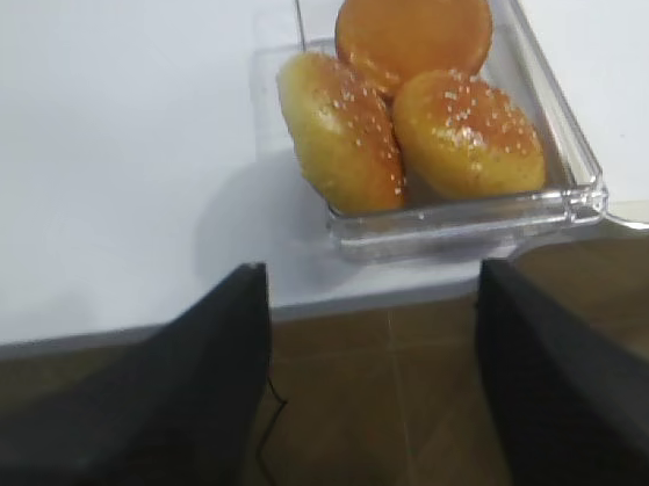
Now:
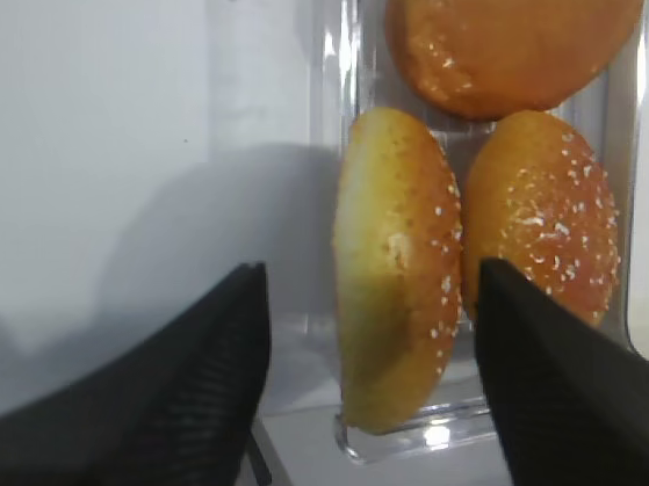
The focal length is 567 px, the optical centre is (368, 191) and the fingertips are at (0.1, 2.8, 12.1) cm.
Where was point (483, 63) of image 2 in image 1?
[400, 63]
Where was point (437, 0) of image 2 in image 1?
[354, 32]
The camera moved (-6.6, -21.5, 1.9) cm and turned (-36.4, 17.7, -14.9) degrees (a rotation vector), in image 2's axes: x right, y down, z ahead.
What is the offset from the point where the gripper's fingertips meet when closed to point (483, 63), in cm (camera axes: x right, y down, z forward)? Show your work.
Match in image 1: (400, 63)
Lens distortion: small
Without the rotation = (400, 63) rotated by (36.4, -17.7, 14.9) degrees = (303, -480)
Parallax in y = -480 − 63 = -543 px
Pixels from centre = -480 − 191 = -671 px
Depth = (focal length × move down − pixels from centre × move ahead) ÷ parallax = (567 × (-21.5) − (-671) × 1.9) ÷ (-543) = (-12190.5 − (-1274.9)) ÷ (-543) = -10915.6 ÷ (-543) = 20.1 cm
Right of the camera = (x − centre x) × depth ÷ focal length = (483 − 368) × 20.1 ÷ 567 = 4.1 cm
Down from the camera = (y − centre y) × depth ÷ focal length = (63 − 191) × 20.1 ÷ 567 = -4.5 cm
From the fingertips = (right, down, depth) − fingertips = (4.1, -4.5, 20.1) − (0.1, 2.8, 12.1) = (4.0, -7.3, 8.0) cm
Is that point where the fingertips would close? no
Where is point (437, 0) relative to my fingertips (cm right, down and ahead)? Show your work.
Match in image 1: (354, 32)
Lens distortion: small
Without the rotation = (354, 32) rotated by (36.4, -17.7, 14.9) degrees = (244, -596)
Parallax in y = -596 − 0 = -596 px
Pixels from centre = -596 − 191 = -787 px
Depth = (focal length × move down − pixels from centre × move ahead) ÷ parallax = (567 × (-21.5) − (-787) × 1.9) ÷ (-596) = (-12190.5 − (-1495.3)) ÷ (-596) = -10695.2 ÷ (-596) = 17.9 cm
Right of the camera = (x − centre x) × depth ÷ focal length = (437 − 368) × 17.9 ÷ 567 = 2.2 cm
Down from the camera = (y − centre y) × depth ÷ focal length = (0 − 191) × 17.9 ÷ 567 = -6.0 cm
From the fingertips = (right, down, depth) − fingertips = (2.2, -6.0, 17.9) − (0.1, 2.8, 12.1) = (2.1, -8.8, 5.8) cm
Is that point where the fingertips would close? no
